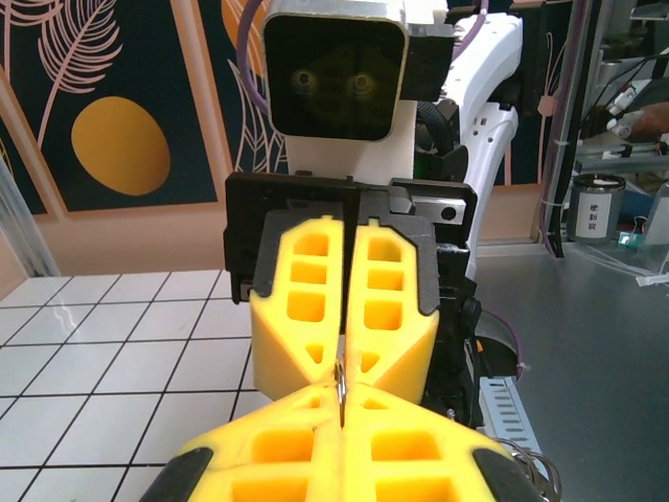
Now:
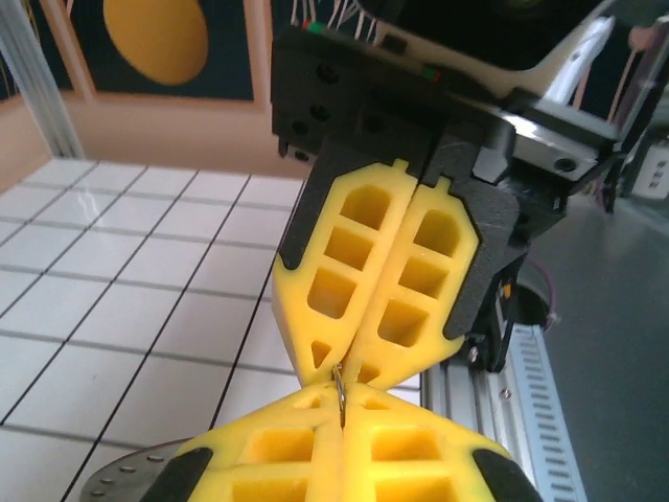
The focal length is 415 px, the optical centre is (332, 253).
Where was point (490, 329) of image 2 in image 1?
[463, 386]
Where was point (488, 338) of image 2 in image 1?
[462, 396]
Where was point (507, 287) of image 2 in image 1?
[478, 344]
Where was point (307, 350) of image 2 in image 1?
moved
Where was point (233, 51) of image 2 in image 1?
[194, 160]
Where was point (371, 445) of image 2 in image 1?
on the gripper
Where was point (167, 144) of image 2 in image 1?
[140, 250]
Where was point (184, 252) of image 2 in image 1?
[162, 351]
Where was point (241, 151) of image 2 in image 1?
[211, 247]
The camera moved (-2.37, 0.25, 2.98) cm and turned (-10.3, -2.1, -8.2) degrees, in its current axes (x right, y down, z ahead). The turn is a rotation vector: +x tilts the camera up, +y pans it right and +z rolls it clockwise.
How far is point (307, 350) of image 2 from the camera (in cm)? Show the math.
Same point in image 1: it moved, so can't triangulate
Depth ≈ 10.0 cm
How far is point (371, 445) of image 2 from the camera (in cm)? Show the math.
Same point in image 1: it moves with the camera, so can't triangulate
Depth ≈ 7.0 cm
